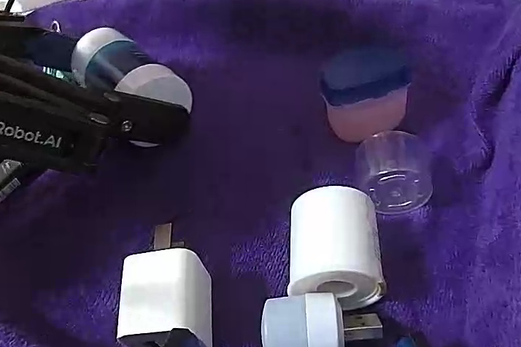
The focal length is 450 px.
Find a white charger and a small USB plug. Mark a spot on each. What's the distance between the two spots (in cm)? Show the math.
White charger: at (165, 303), depth ≈ 12.8 cm
Small USB plug: at (303, 332), depth ≈ 12.3 cm
Difference in the image plane ≈ 4.2 cm
Depth difference = 12.8 - 12.3 = 0.5 cm
Total distance = √(difference in the image plane² + depth difference²) = √(4.2² + 0.5²) = 4.2 cm
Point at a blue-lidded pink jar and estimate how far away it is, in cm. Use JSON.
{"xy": [365, 92], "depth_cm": 16.3}
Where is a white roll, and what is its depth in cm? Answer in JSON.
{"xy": [333, 245], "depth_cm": 12.9}
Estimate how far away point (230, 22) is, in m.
0.229
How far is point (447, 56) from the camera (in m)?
0.188
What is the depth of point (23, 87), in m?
0.119
